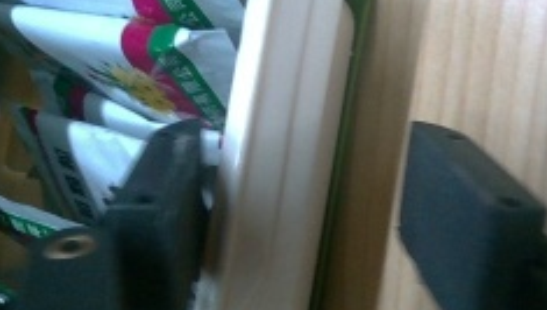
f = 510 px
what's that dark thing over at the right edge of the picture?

it looks like one of the gripper's fingers.

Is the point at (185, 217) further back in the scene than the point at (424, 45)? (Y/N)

N

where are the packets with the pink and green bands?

inside the cream-edged container

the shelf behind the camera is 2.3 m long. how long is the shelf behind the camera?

2.3 m

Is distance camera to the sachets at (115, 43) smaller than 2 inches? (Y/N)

N

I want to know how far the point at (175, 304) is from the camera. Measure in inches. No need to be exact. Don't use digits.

three inches

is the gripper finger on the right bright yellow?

no, the finger on the right is black or dark grey.

